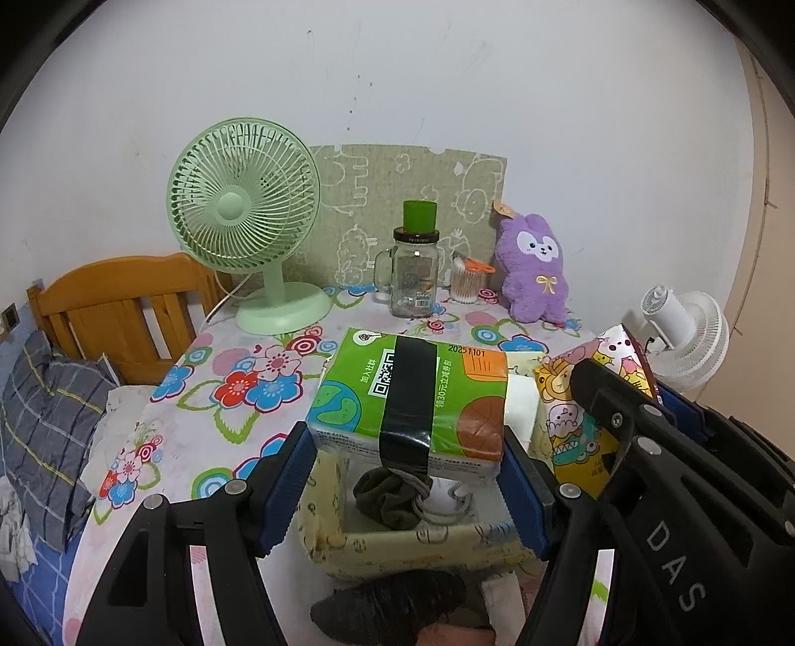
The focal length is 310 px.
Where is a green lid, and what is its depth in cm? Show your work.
Pixel: (418, 211)
Edges: (403, 216), (436, 216)
Span in the image = 436 - 403 = 33 px
Physical span ≈ 4.9 cm
Depth = focal length · physical span / span in the image = 310 · 4.9 / 33 = 46.0 cm
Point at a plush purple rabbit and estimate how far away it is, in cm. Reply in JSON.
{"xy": [528, 250], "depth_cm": 49.6}
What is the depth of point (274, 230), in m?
0.34
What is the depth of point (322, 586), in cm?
16.9
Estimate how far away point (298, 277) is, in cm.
59.5
